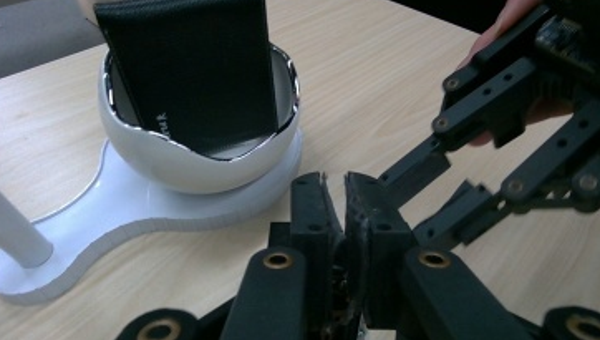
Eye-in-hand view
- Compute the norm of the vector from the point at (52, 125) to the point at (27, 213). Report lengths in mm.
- About 107 mm
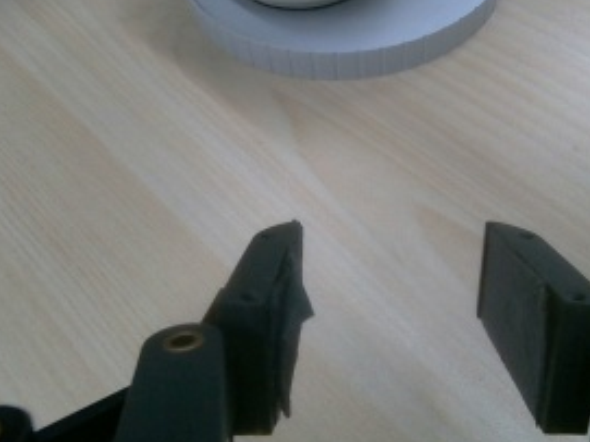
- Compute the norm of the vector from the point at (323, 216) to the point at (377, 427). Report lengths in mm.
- About 75 mm
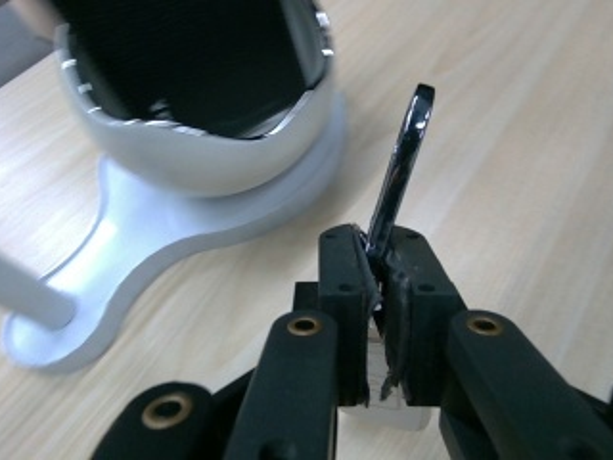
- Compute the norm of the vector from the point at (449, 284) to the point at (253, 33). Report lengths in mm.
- About 183 mm
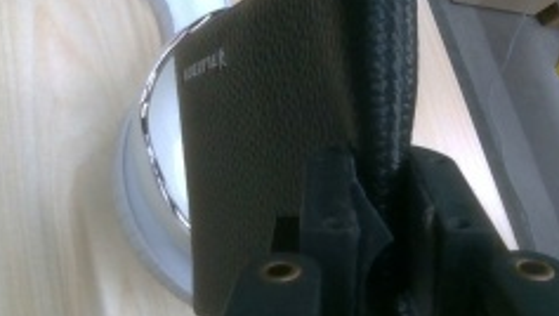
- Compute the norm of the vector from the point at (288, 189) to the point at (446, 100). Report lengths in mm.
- About 362 mm
